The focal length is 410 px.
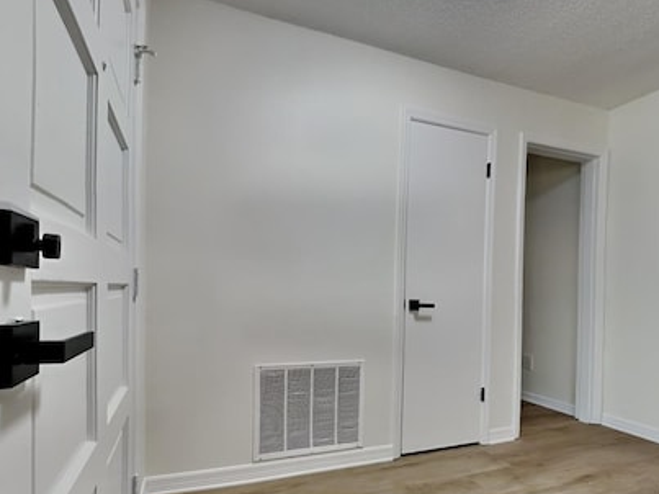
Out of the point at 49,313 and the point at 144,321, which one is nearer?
the point at 49,313

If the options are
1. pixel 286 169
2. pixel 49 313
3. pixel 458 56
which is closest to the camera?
pixel 49 313

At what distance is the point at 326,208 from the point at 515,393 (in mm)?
1808

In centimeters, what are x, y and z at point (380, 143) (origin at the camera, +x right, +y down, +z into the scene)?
(27, -58, 239)

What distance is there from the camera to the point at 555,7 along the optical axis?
84.9 inches

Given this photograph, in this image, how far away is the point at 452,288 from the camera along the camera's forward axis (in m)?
2.62

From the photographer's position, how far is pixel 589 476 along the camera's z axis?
7.79 ft

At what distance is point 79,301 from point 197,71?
1.58 meters

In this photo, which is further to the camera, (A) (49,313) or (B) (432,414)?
(B) (432,414)

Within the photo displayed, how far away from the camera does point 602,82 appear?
2905mm

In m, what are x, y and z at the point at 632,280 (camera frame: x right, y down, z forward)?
(2.03, 0.23, 3.12)

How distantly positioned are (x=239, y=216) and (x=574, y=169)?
2.81m

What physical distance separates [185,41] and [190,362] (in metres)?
1.52

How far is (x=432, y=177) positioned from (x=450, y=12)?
852mm

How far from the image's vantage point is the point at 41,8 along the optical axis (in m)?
0.48

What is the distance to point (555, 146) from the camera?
307cm

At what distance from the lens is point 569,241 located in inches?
138

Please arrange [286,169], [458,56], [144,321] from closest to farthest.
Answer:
[144,321]
[286,169]
[458,56]

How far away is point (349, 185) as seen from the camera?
228cm

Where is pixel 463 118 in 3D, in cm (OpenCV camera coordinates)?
(80, -79, 268)

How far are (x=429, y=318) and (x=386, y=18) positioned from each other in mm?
1647

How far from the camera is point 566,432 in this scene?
302 cm

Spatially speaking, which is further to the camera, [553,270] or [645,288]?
[553,270]
